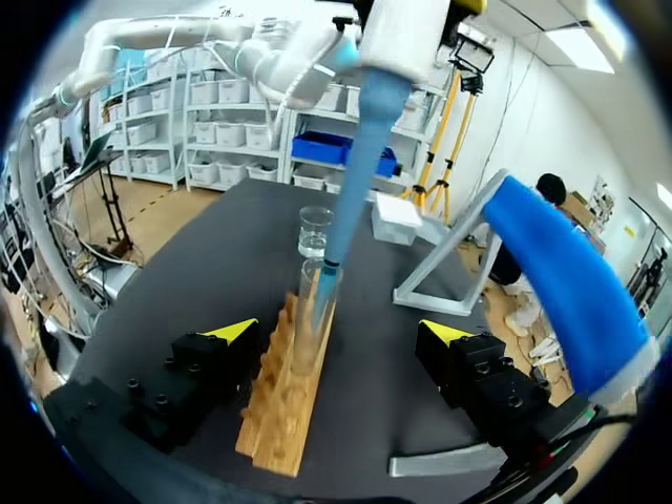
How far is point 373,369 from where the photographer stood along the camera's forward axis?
267 mm

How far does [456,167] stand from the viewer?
207.3 centimetres

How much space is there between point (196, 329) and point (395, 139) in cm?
227.6

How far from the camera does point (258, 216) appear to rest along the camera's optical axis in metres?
0.509

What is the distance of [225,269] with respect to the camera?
35.6 centimetres

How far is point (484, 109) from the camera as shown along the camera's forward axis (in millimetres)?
1637

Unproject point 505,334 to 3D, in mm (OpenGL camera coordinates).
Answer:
(1296, -701, -1277)

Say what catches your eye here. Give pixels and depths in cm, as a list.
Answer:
- test tube [307, 327]: 12.3 cm

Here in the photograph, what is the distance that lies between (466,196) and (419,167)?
0.748 metres

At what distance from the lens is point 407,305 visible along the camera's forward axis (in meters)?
0.372

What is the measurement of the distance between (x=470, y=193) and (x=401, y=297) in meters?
2.413

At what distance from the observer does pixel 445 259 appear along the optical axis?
51.2cm

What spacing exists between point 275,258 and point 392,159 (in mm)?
1693

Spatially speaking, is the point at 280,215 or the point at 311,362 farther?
the point at 280,215

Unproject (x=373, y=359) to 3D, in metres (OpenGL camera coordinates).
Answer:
(0.046, -0.161, -0.280)

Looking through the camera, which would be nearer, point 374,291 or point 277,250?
point 374,291

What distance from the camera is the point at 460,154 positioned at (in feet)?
6.507

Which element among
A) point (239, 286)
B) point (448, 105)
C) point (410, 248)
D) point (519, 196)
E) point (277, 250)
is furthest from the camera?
point (448, 105)
